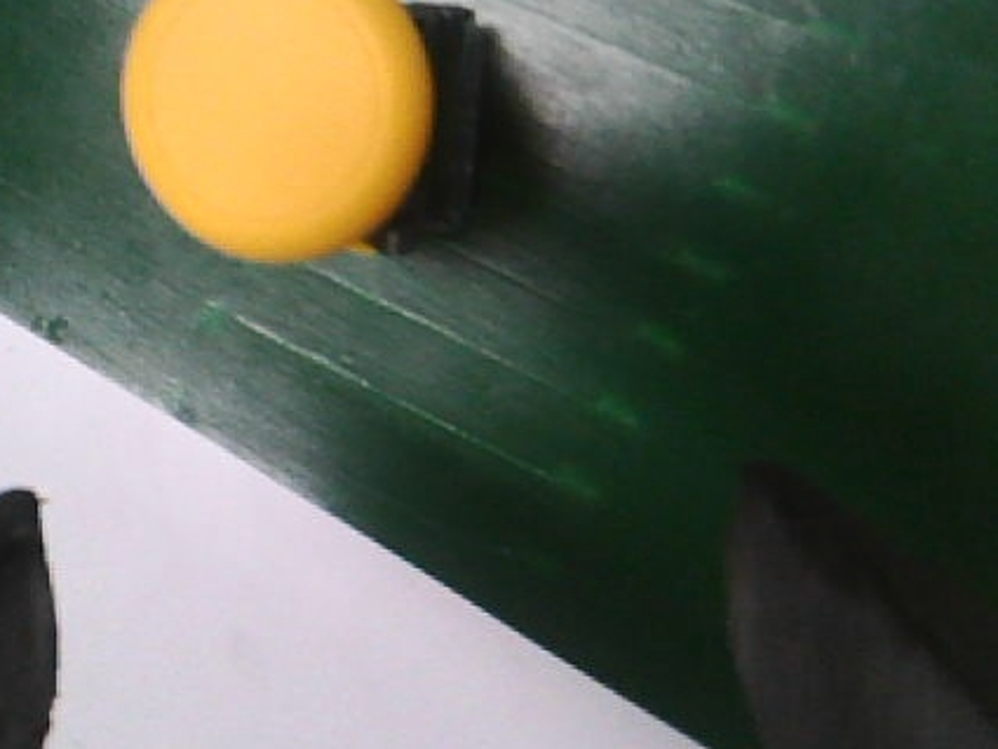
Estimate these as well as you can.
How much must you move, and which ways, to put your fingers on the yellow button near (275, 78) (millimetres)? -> 15 millimetres left / 42 millimetres up / 36 millimetres forward
